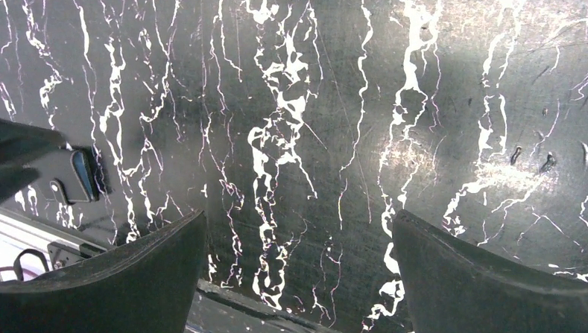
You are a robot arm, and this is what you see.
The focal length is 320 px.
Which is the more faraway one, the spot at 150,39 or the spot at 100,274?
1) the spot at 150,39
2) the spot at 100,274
1)
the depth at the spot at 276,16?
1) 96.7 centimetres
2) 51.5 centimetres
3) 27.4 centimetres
3)
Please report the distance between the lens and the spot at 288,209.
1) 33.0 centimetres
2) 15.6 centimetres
1)
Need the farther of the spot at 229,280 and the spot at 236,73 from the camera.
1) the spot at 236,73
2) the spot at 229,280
2)
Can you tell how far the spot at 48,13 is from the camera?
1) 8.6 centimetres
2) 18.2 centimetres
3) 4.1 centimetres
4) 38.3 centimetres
4)
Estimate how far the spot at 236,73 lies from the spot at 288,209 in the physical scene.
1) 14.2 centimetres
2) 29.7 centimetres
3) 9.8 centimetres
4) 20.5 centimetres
1)
